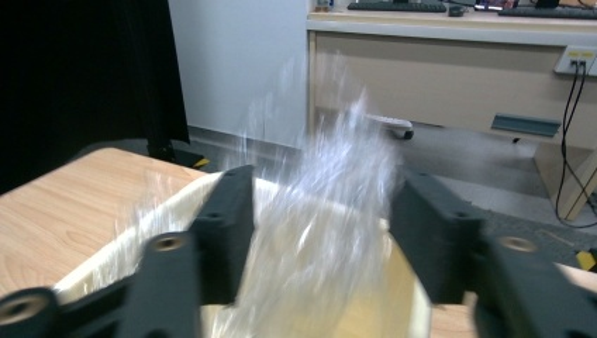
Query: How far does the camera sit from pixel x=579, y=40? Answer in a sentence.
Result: Along the camera's viewing axis, pixel x=579, y=40 is 98 cm out.
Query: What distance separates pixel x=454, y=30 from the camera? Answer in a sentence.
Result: The z-distance from the camera to pixel x=454, y=30 is 108 cm.
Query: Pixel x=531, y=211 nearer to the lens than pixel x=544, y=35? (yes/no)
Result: No
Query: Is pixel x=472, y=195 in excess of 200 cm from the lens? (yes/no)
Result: No
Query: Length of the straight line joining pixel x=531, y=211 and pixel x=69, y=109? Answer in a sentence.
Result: The distance separating pixel x=531, y=211 and pixel x=69, y=109 is roughly 195 cm.
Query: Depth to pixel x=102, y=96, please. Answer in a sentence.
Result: The distance from the camera to pixel x=102, y=96 is 127 cm.
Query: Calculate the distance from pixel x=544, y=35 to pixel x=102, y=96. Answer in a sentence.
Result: The 3D distance between pixel x=544, y=35 and pixel x=102, y=96 comes to 166 cm.
